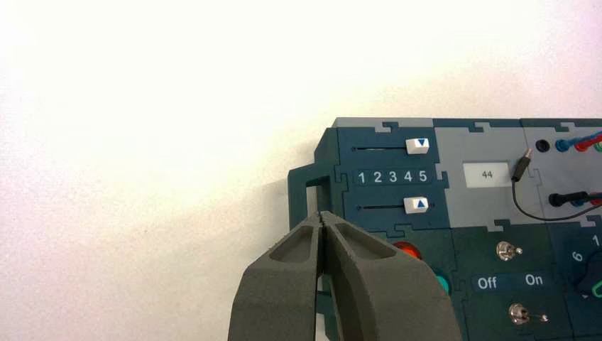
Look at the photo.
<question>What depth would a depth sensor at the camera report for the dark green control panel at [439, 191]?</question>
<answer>About 28.8 centimetres</answer>
